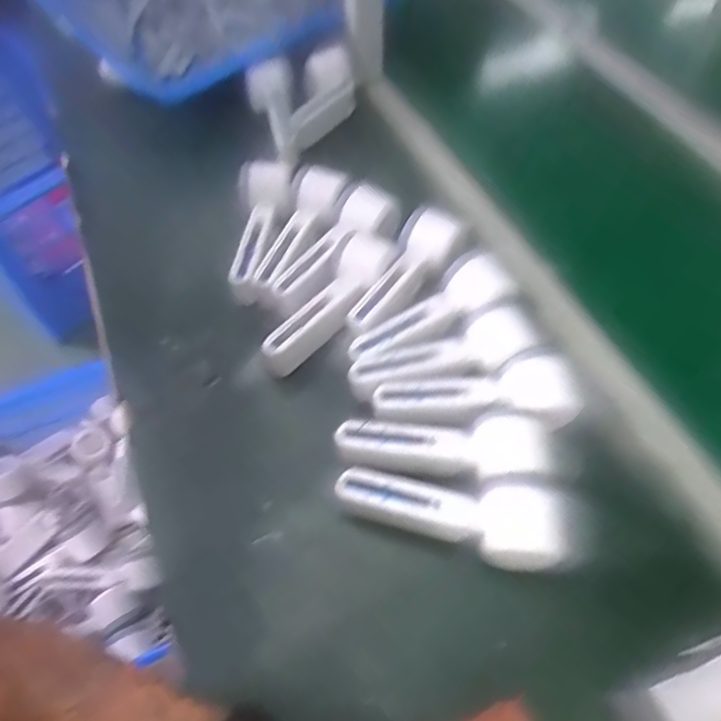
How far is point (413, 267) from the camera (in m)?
0.518
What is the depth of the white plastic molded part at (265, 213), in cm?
57.5
